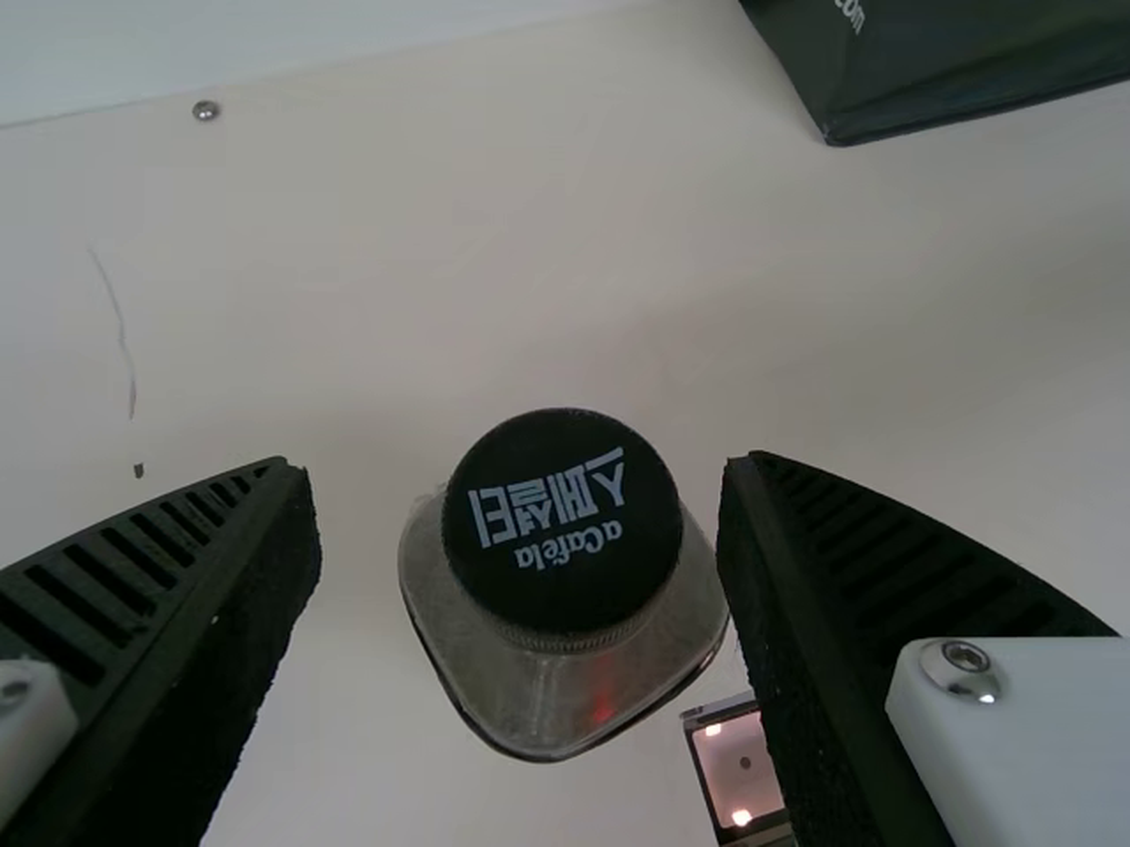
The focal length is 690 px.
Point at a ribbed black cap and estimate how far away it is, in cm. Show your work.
Location: (562, 519)
Edges: (444, 522), (680, 522)
Span in pixels = 680 - 444 = 236 px
True span ≈ 3.7 cm
Distance = focal length · true span / span in pixels = 690 · 3.7 / 236 = 10.8 cm
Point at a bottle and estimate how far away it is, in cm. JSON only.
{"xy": [562, 592], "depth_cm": 10.4}
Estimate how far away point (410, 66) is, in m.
0.387
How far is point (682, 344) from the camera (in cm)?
31.4
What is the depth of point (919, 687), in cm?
6.5
